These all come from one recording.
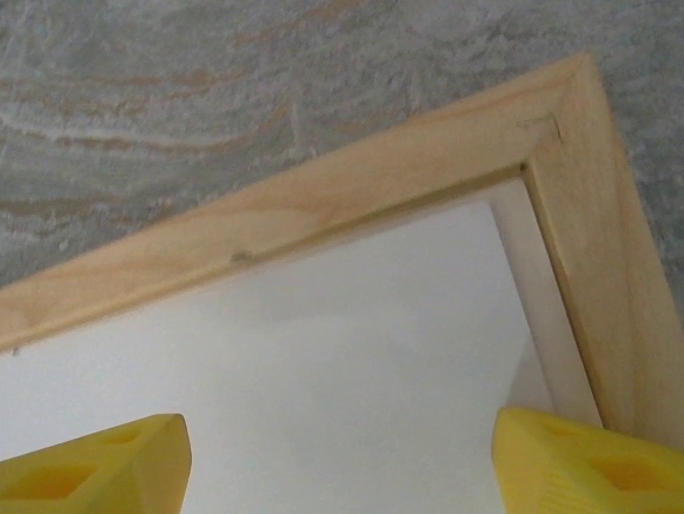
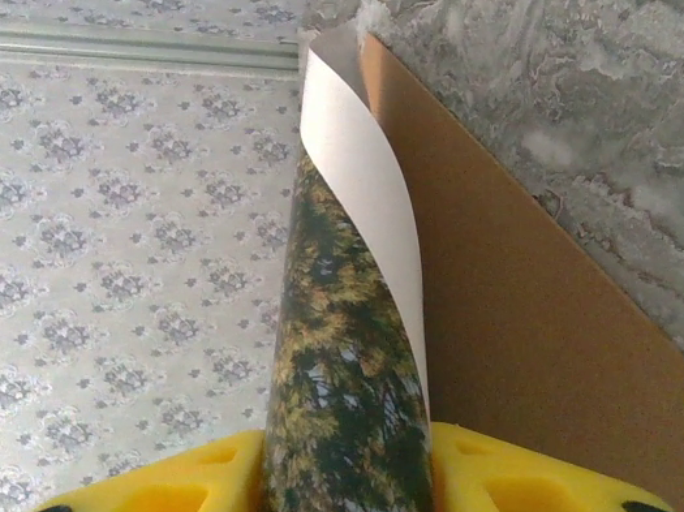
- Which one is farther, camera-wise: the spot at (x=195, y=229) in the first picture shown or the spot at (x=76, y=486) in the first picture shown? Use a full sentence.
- Measured from the camera, the farther of the spot at (x=195, y=229) in the first picture shown and the spot at (x=76, y=486) in the first picture shown is the spot at (x=195, y=229) in the first picture shown.
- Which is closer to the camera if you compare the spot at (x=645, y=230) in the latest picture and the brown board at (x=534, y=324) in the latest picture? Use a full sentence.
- The nearer to the camera, of the spot at (x=645, y=230) in the latest picture and the brown board at (x=534, y=324) in the latest picture, is the spot at (x=645, y=230) in the latest picture.
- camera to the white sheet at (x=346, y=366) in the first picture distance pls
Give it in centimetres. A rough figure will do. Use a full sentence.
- From the lens, the white sheet at (x=346, y=366) in the first picture is about 12 cm away.
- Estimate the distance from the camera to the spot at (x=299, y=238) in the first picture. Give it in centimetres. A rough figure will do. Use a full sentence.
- Measured from the camera, the spot at (x=299, y=238) in the first picture is 11 cm away.
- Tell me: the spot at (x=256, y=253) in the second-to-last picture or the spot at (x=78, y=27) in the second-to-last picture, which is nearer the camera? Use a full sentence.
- The spot at (x=256, y=253) in the second-to-last picture and the spot at (x=78, y=27) in the second-to-last picture differ in depth, and the closer of them is the spot at (x=256, y=253) in the second-to-last picture.
